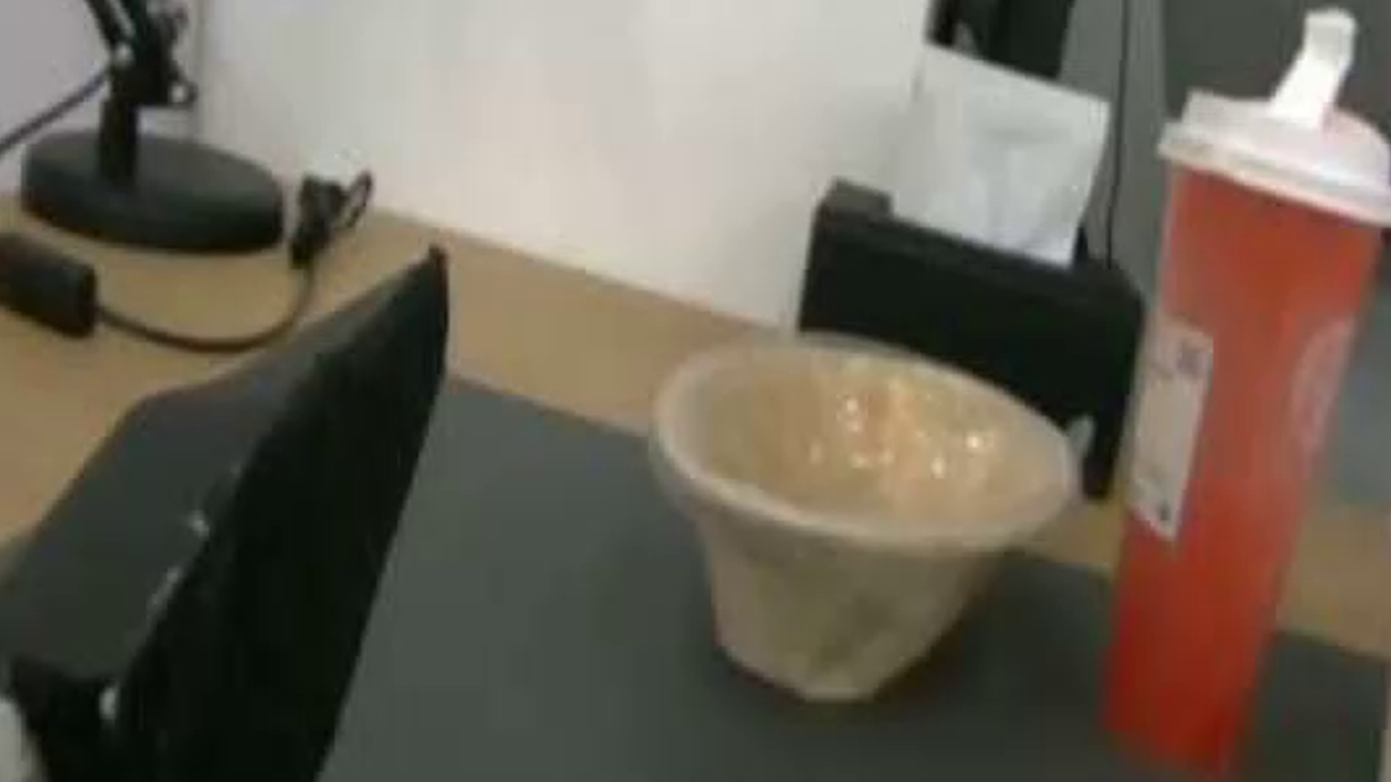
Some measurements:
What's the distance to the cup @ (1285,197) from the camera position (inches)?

That's 17 inches.

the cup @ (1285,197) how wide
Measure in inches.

It's about 3 inches across.

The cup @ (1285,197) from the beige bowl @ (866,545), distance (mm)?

About 169 millimetres apart.

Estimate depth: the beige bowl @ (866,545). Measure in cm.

I'd say 41 centimetres.

